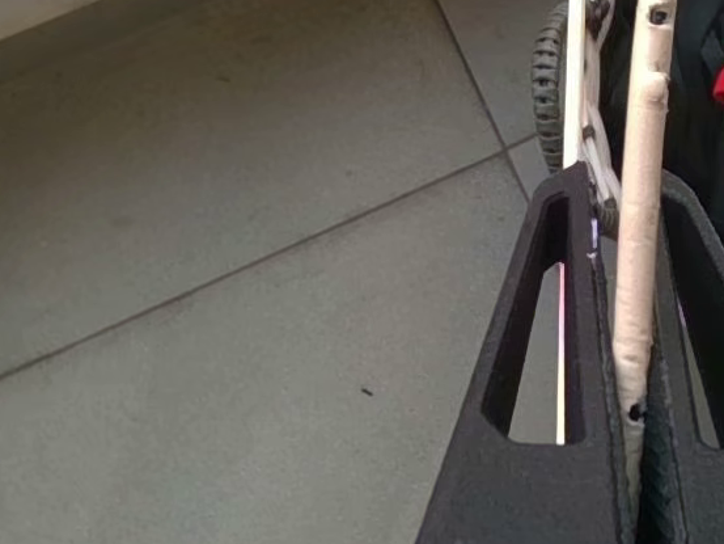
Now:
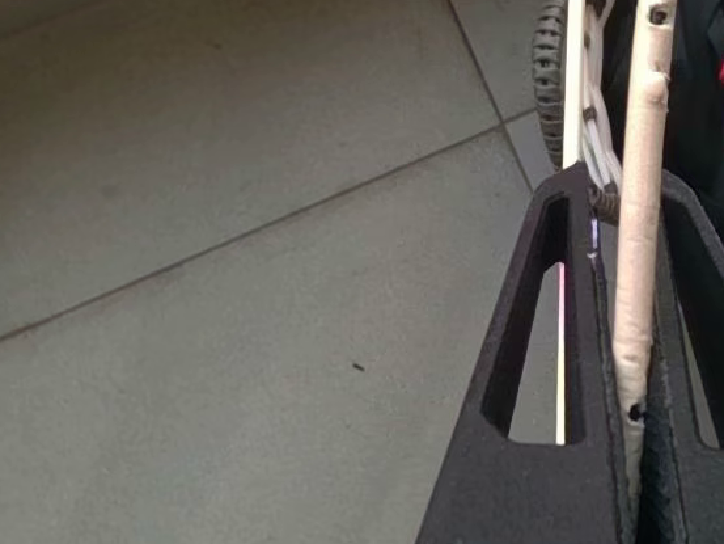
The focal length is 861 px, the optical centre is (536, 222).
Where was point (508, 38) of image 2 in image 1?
[508, 66]
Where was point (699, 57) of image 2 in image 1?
[693, 75]
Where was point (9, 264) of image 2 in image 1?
[23, 296]
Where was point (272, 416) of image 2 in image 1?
[283, 442]
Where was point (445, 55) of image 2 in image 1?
[448, 84]
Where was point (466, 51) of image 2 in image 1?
[468, 80]
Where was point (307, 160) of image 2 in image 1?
[314, 189]
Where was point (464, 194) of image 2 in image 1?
[468, 219]
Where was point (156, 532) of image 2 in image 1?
out of view
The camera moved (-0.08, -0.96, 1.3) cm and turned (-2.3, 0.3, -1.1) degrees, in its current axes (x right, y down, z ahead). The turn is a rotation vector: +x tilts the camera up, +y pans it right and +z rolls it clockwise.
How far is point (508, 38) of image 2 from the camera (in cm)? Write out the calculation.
In image 1: (508, 66)
Lens distortion: small
Corrected for the turn = (508, 66) rotated by (2.3, -0.3, 1.1) degrees = (507, 29)
Disparity in y = 29 - 38 = -9 px, too small to triangulate
Depth ≈ 76.8 cm
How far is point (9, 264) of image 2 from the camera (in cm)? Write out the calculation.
In image 1: (23, 296)
Lens distortion: small
Corrected for the turn = (23, 296) rotated by (2.3, -0.3, 1.1) degrees = (17, 252)
Disparity in y = 252 - 264 = -12 px
Pixels from centre = 252 - 222 = 30 px
Depth = (focal length × move down - pixels from centre × move ahead) / disparity = (861 × (-0.96) - 30 × 1.3) / (-12) = (-826.56 - 39) / (-12) = -865.56 / (-12) = 72.1 cm
